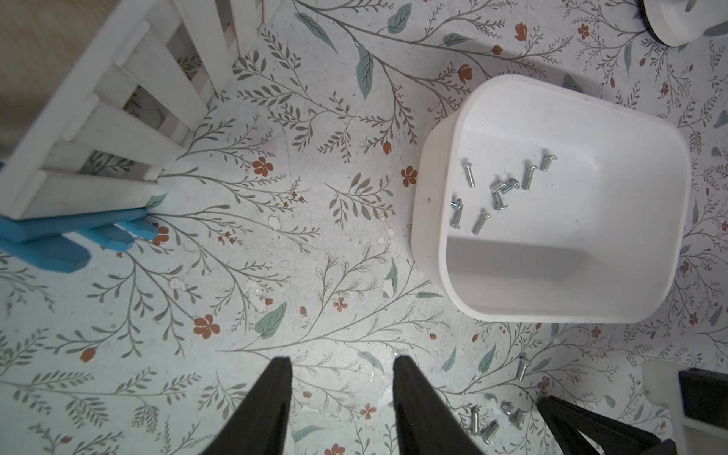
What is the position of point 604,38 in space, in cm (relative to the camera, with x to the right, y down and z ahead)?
(27.1, -18.4, 26.8)

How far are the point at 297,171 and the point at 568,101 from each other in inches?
8.30

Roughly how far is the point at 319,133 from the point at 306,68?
0.155 ft

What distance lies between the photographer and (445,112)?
0.235 m

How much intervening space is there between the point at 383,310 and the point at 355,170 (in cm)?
12.2

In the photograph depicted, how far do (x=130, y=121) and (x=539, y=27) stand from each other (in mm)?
345

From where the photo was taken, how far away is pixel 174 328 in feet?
0.642

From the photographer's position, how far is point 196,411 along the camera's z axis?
20.4 centimetres

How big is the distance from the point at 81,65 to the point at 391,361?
0.266 meters

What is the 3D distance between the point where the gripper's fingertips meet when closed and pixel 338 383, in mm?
158

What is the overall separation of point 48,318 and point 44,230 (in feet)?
0.431

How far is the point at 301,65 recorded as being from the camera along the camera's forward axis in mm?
201

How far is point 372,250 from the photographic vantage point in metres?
0.229

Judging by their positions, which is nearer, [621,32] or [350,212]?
[350,212]

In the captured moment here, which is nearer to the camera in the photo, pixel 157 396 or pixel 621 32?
pixel 157 396

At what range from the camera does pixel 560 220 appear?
27.0 cm

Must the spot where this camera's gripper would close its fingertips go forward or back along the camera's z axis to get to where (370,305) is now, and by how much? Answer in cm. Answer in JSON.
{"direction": "forward", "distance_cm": 13.7}

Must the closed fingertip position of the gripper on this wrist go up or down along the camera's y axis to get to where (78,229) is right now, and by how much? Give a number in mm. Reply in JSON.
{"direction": "up", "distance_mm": 49}

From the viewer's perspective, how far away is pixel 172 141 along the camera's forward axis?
0.555 ft

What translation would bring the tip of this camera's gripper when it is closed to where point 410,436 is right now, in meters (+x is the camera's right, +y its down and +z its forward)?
(0.019, 0.007, -0.020)

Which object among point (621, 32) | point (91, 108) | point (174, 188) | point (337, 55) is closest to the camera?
point (91, 108)

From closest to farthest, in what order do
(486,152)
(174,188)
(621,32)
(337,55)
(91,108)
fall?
(91,108) < (174,188) < (337,55) < (486,152) < (621,32)

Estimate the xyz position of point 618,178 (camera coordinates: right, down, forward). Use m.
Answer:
(0.286, -0.048, 0.268)

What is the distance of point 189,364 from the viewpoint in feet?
0.657

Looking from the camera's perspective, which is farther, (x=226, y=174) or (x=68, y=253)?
(x=226, y=174)

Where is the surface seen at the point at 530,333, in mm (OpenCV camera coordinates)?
(198, 108, 276)

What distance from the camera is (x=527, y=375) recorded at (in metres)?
0.280
